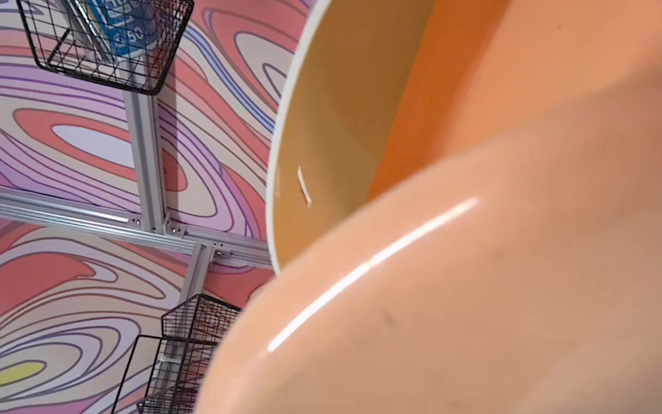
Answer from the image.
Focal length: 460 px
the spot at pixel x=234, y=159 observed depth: 30.5 inches
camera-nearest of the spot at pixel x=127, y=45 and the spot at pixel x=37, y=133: The spot at pixel x=127, y=45
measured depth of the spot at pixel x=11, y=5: 25.2 inches
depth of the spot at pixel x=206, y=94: 27.3 inches
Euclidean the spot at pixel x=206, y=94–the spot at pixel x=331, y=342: 26.3 inches
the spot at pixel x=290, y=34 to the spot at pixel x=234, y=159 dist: 9.1 inches
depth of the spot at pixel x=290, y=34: 24.1 inches
